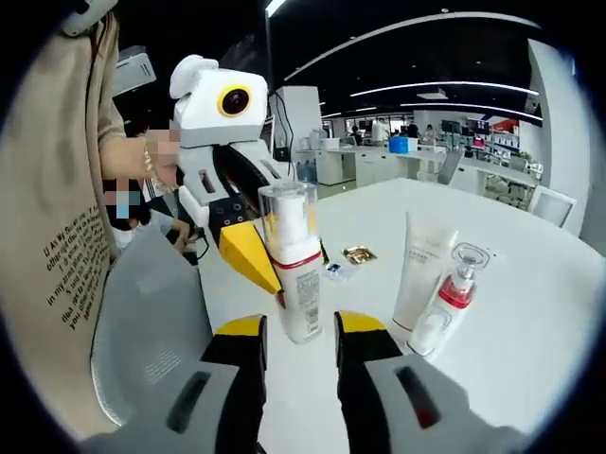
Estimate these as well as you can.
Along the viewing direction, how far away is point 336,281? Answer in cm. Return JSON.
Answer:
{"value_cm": 37.4}
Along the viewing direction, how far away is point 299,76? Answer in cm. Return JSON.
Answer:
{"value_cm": 365.1}
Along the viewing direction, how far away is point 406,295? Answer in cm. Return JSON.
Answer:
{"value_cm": 19.9}
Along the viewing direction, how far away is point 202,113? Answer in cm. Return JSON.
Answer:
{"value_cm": 11.5}
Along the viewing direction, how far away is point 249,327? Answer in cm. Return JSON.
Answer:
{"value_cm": 8.9}
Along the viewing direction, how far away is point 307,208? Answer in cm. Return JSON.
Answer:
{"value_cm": 10.3}
